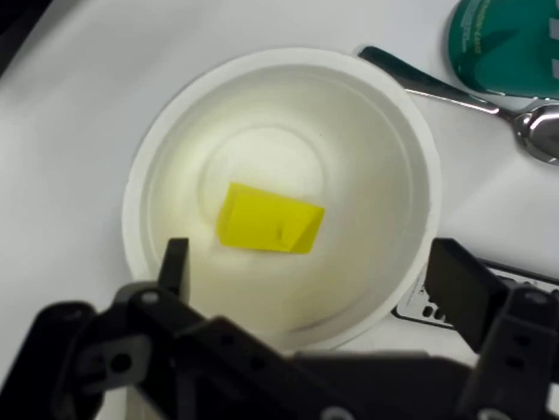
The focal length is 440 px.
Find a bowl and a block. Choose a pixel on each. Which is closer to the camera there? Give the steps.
Bowl: at (134, 215), depth ≈ 22.0 cm
Block: at (264, 220), depth ≈ 26.0 cm
Compare the depths: 22.0 < 26.0
Answer: bowl
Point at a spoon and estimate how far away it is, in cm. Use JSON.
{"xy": [558, 137], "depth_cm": 28.1}
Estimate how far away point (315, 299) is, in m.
0.256
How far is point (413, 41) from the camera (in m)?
0.256
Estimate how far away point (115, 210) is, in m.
0.249
